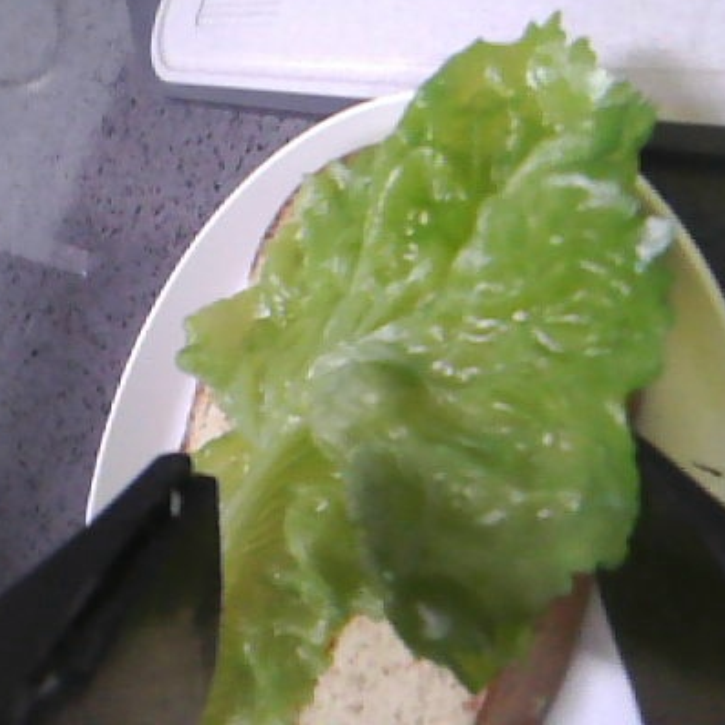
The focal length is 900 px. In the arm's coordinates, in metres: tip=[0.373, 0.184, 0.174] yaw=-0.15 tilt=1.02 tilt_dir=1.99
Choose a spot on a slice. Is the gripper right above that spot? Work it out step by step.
Slice: pixel (373, 680)
Spot straight below the gripper: (406, 512)
Gap right in the picture ~ -0.045 m
Gap up in the picture ~ -0.019 m
Picture right, in the arm's axes = (cos(yaw), sin(yaw)) = (cos(-0.15), sin(-0.15)) = (0.989, -0.149)
Picture up, in the arm's axes = (-sin(yaw), cos(yaw)) = (0.149, 0.989)
Move = gap right * picture right + gap up * picture up = -0.045 * (0.989, -0.149) + (-0.019) * (0.149, 0.989) = (-0.047, -0.012) m
Goal = tip + move = (0.373, 0.184) + (-0.047, -0.012) = (0.326, 0.172) m
Distance to move = sqrt((-0.047)**2 + (-0.012)**2) = 0.049 m
Lined up (within 0.02 m)? 0.049 >= 0.02, so no
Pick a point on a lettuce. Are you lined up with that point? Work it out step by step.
Lettuce: pixel (462, 344)
Spot straight below the gripper: (406, 512)
Gap right in the picture ~ 0.008 m
Gap up in the picture ~ 0.021 m
Picture right, in the arm's axes = (cos(yaw), sin(yaw)) = (cos(-0.15), sin(-0.15)) = (0.989, -0.149)
Picture up, in the arm's axes = (-sin(yaw), cos(yaw)) = (0.149, 0.989)
Move = gap right * picture right + gap up * picture up = 0.008 * (0.989, -0.149) + 0.021 * (0.149, 0.989) = (0.011, 0.020) m
Goal = tip + move = (0.373, 0.184) + (0.011, 0.020) = (0.384, 0.204) m
Distance to move = sqrt(0.011**2 + 0.020**2) = 0.023 m
Lined up (within 0.02 m)? 0.023 >= 0.02, so no
